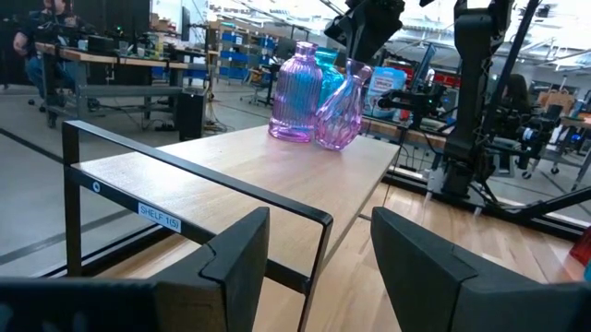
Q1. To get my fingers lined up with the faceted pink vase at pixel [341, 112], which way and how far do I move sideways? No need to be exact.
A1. Right by 43 mm

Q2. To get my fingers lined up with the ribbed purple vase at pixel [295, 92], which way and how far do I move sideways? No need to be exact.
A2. Left by 13 mm

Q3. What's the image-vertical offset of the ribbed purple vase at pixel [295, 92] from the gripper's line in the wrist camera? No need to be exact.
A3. Up by 17 mm

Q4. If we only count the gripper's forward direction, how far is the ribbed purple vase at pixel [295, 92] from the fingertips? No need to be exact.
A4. 291 mm

